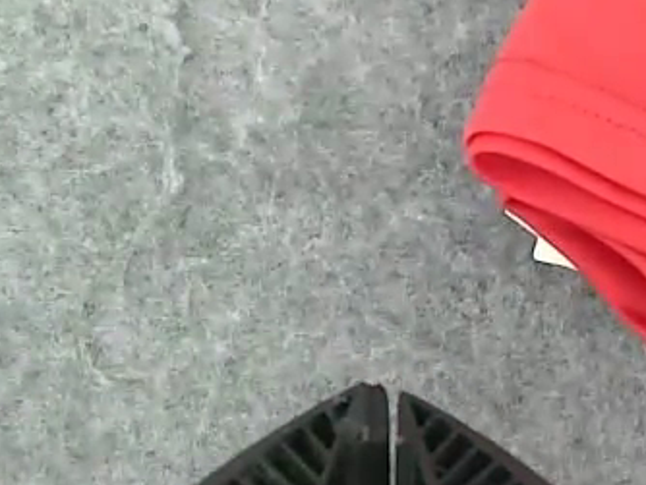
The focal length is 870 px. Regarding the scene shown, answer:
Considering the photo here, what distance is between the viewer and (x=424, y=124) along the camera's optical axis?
0.785ft

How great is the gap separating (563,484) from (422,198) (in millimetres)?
89

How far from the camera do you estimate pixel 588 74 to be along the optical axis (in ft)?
0.539

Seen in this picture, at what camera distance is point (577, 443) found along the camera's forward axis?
0.771ft

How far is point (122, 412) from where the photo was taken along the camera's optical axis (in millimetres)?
238

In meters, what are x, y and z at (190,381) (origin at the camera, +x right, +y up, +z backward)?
(-0.035, -0.037, -0.238)

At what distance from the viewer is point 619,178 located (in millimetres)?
158

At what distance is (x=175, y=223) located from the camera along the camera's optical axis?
0.786 feet

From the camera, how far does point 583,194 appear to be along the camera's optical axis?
165 millimetres

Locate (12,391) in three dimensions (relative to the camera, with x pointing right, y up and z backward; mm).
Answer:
(-79, -39, -239)

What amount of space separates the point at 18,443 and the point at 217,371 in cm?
5.3

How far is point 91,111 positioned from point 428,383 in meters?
0.115

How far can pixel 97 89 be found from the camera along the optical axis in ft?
0.794

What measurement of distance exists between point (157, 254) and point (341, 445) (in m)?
0.129

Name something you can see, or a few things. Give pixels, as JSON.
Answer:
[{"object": "little white tag", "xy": [550, 252]}]
